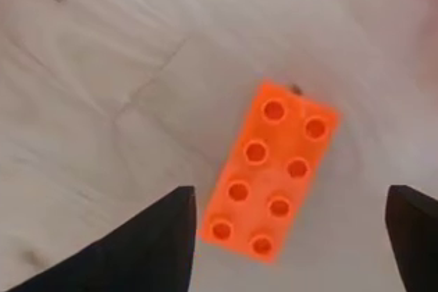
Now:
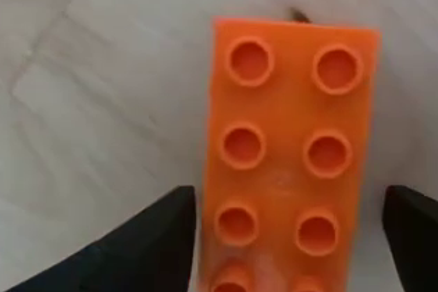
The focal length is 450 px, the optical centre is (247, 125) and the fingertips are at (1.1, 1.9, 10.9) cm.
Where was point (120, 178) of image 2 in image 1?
[176, 177]
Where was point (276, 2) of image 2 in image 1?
[287, 82]
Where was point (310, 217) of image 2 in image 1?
[278, 199]
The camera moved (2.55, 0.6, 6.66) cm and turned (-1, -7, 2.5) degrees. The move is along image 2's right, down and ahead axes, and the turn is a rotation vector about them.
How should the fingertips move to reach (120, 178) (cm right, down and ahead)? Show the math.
In image 1: (176, 177)
Lens distortion: small
Corrected for the turn = (176, 177) rotated by (1, 7, -2.5) degrees = (234, 170)
Shift in x = 234 - 120 = 114 px
Pixels from centre = 234 - 247 = -13 px
Depth = (focal length * move right - pixels from centre * move ahead) / shift = (450 * 2.55 - (-13) * 6.66) / 114 = (1147.5 - (-86.58)) / 114 = 1234.08 / 114 = 10.8 cm
Right of the camera = (x - centre x) * depth / focal length = (120 - 247) * 10.8 / 450 = -3.0 cm
Down from the camera = (y - centre y) * depth / focal length = (178 - 125) * 10.8 / 450 = 1.3 cm
From the fingertips = (right, down, depth) - fingertips = (-3.0, 1.3, 10.8) - (1.1, 1.9, 10.9) = (-4.1, -0.6, -0.1) cm
Would the fingertips close on that exact spot? maybe
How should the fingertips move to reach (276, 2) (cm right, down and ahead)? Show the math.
In image 1: (287, 82)
Lens distortion: small
Corrected for the turn = (287, 82) rotated by (1, 7, -2.5) degrees = (341, 70)
Shift in y = 70 - 2 = 68 px
Pixels from centre = 70 - 125 = -55 px
Depth = (focal length * move down - pixels from centre * move ahead) / shift = (450 * 0.6 - (-55) * 6.66) / 68 = (270 - (-366.3)) / 68 = 636.3 / 68 = 9.4 cm
Right of the camera = (x - centre x) * depth / focal length = (276 - 247) * 9.4 / 450 = 0.6 cm
Down from the camera = (y - centre y) * depth / focal length = (2 - 125) * 9.4 / 450 = -2.6 cm
From the fingertips = (right, down, depth) - fingertips = (0.6, -2.6, 9.4) - (1.1, 1.9, 10.9) = (-0.5, -4.5, -1.5) cm
Would the fingertips close on that exact spot? no
